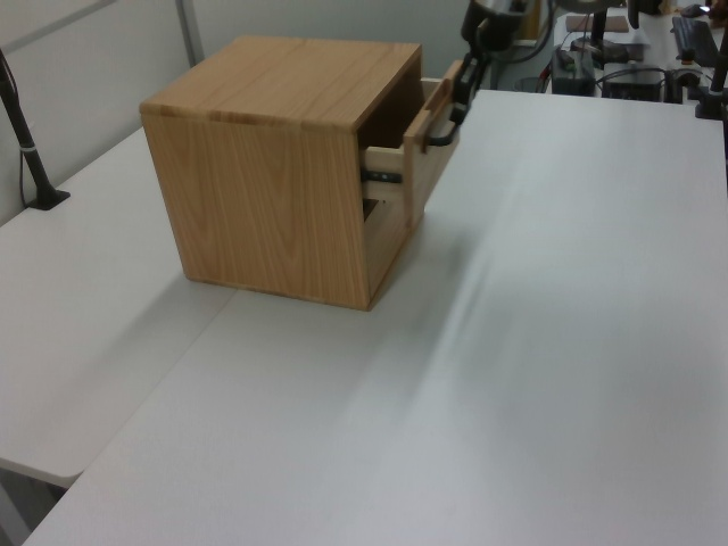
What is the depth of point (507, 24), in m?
0.915
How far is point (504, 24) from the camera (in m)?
0.913
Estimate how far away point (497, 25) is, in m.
0.913
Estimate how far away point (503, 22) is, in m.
0.911
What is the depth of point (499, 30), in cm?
91.8
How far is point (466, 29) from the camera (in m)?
0.939
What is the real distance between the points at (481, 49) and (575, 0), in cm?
17.1
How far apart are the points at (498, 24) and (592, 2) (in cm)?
15.5
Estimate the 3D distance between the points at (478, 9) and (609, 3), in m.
0.188
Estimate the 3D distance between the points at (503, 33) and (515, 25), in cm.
2.0
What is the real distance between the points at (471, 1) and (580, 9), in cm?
18.2
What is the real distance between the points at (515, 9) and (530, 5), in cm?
2.7
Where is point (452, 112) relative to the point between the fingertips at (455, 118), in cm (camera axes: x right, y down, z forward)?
-0.8, -0.6, -1.9
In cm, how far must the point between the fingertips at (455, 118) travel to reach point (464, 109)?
2.5
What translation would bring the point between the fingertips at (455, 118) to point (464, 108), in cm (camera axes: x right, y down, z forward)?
1.1, -1.0, -2.2
